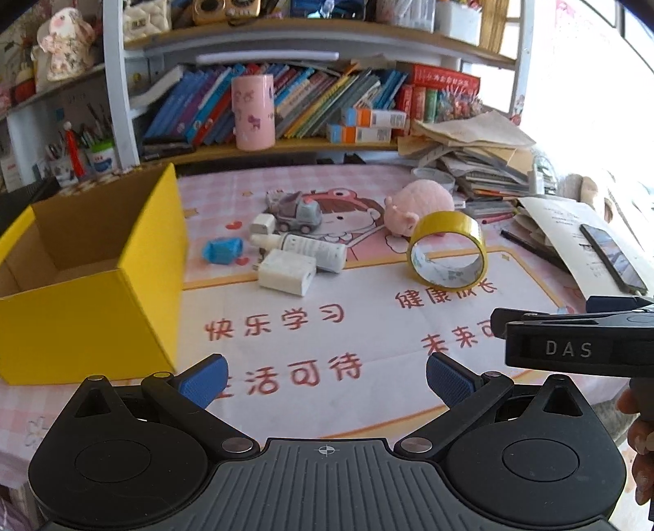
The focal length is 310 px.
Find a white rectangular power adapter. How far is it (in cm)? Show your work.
Pixel: (287, 271)
Edge pixels: (282, 291), (291, 252)
Span in pixels = √((291 − 282)² + (291 − 252)²) = 40 px
True span ≈ 4.3 cm
Distance = focal length × true span ÷ span in pixels = 310 × 4.3 ÷ 40 = 33.3 cm
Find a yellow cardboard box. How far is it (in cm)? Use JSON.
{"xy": [92, 266], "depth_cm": 33.4}
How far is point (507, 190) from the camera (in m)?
0.52
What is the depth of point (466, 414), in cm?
7.0
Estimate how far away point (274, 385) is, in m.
0.23
